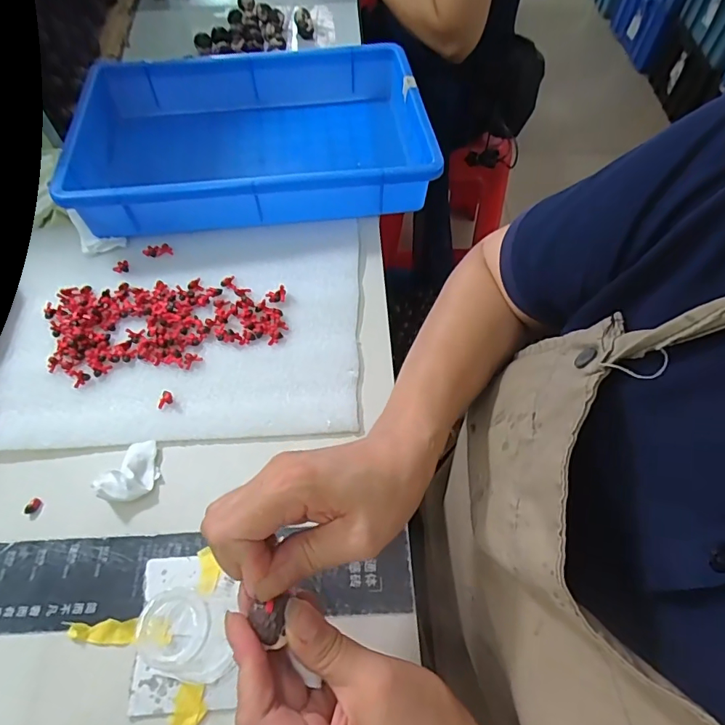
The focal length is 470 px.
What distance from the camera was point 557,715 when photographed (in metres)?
0.217

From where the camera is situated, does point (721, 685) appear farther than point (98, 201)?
No

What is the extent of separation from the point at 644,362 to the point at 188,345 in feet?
1.147

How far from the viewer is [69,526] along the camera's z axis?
34.7 centimetres

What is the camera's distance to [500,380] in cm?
33.2

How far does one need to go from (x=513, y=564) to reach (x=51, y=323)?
0.430m

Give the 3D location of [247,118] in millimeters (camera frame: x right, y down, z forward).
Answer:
(-146, -309, 591)

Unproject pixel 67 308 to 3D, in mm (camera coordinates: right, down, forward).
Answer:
(-275, -50, 434)

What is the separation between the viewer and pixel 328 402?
1.275 feet

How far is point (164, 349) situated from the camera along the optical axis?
412 millimetres

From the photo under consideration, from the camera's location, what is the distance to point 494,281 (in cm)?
34.6

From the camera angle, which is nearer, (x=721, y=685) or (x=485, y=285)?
(x=721, y=685)

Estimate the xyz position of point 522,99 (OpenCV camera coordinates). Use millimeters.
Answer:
(330, -541, 961)

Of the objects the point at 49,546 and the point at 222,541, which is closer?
the point at 222,541

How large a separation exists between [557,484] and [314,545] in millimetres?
118

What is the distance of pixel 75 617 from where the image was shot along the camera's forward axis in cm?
31.6

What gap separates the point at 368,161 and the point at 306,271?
184 millimetres

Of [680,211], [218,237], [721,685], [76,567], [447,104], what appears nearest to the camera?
[721,685]

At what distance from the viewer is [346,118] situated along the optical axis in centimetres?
58.3

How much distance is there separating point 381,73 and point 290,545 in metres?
0.574

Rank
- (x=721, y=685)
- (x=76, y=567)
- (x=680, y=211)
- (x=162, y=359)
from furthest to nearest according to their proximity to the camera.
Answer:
(x=162, y=359)
(x=76, y=567)
(x=680, y=211)
(x=721, y=685)

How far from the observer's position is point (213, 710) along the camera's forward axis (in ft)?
0.944

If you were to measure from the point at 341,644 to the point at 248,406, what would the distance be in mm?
213
